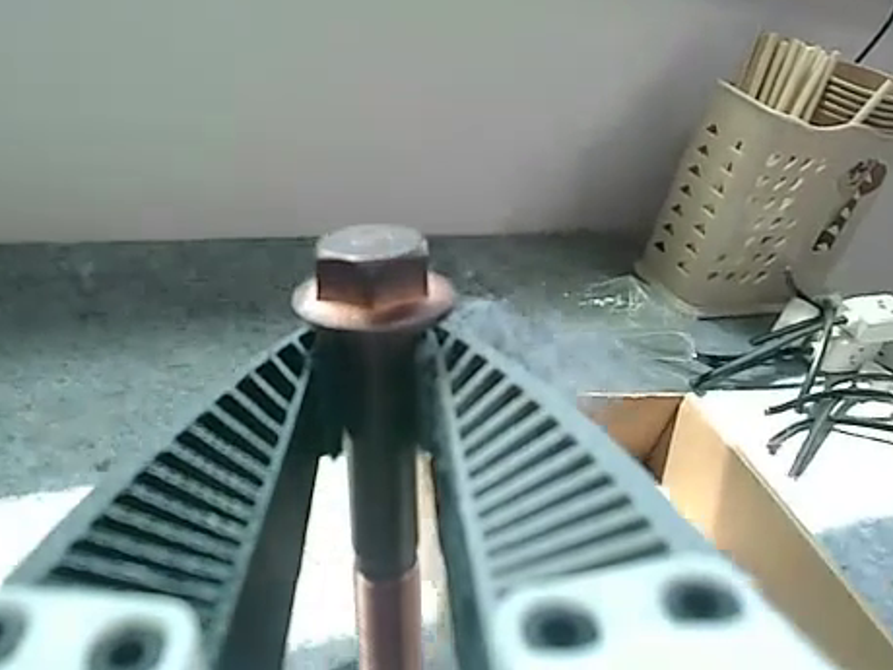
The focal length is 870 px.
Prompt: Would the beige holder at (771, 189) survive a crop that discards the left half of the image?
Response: yes

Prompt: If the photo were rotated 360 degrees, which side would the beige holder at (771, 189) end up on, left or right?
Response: right

